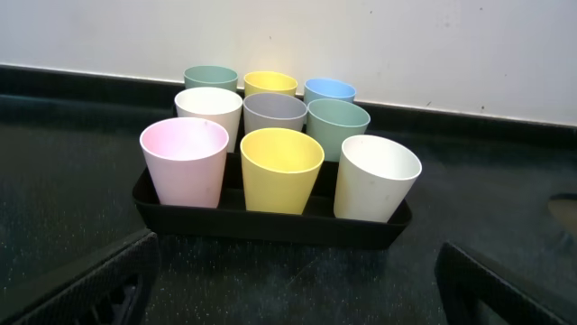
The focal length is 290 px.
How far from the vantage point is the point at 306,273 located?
0.26 m

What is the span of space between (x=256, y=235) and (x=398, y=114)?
397 mm

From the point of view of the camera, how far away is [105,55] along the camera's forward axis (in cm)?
49.5

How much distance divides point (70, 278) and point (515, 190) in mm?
544

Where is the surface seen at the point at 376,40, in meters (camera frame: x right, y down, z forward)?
(0.159, -0.211, 0.498)

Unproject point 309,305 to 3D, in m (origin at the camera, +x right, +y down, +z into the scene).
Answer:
(0.021, 0.117, 0.239)

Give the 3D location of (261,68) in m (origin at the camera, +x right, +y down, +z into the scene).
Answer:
(-0.040, -0.168, 0.516)

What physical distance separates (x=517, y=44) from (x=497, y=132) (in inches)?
6.42

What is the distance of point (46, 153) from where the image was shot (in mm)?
363

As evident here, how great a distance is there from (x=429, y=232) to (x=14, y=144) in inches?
20.55

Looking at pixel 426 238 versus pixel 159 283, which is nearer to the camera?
pixel 159 283

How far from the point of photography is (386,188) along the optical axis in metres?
0.26

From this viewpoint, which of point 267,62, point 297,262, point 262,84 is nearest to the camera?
point 297,262

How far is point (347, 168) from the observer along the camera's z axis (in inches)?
10.85

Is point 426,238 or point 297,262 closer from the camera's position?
point 297,262

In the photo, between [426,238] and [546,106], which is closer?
[426,238]

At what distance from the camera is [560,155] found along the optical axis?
1.875 feet

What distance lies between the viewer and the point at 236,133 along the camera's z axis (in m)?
0.36

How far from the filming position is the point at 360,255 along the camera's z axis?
291mm

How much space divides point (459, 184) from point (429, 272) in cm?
19.8

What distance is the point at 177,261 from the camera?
25.8cm

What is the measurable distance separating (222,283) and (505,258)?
0.30 m

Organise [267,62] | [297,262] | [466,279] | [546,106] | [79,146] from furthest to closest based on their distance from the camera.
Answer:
1. [546,106]
2. [267,62]
3. [79,146]
4. [297,262]
5. [466,279]
